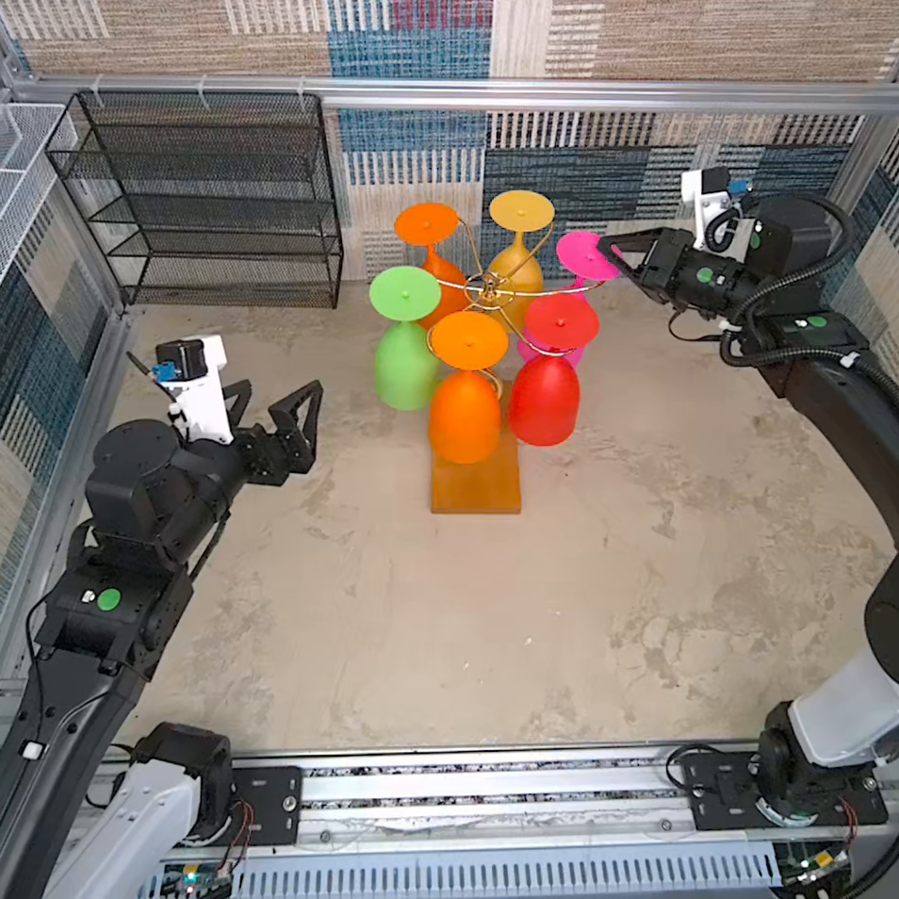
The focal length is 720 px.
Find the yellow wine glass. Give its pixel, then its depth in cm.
(518, 280), 89.9 cm
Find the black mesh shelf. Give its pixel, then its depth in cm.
(192, 199), 112.6 cm
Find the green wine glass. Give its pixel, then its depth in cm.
(404, 296), 75.2 cm
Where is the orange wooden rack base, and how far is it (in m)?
(493, 486), 0.970 m
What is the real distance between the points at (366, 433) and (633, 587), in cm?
42.1
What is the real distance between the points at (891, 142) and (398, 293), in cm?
78.8
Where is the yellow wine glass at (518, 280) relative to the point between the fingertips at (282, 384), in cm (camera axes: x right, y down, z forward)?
25.5, -12.3, 19.9
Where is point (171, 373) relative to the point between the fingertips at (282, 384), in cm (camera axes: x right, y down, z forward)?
-6.2, -1.4, -12.6
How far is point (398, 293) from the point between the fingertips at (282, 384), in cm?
15.5
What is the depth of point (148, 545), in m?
0.51
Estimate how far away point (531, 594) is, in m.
0.91
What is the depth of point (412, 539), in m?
0.95
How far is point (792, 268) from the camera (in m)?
0.63
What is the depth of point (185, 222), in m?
1.16
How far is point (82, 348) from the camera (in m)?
1.17
